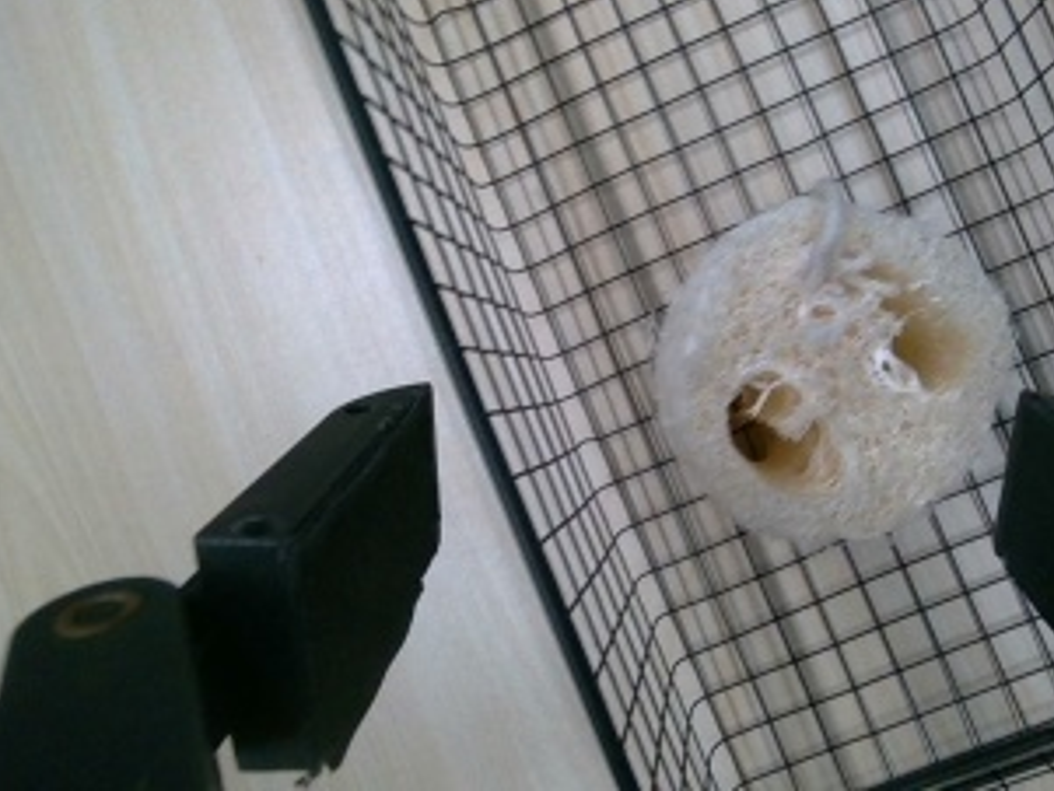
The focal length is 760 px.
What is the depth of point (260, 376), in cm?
22.7
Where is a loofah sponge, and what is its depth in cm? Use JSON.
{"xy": [842, 369], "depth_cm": 13.1}
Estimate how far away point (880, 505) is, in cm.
13.5
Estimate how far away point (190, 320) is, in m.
0.230
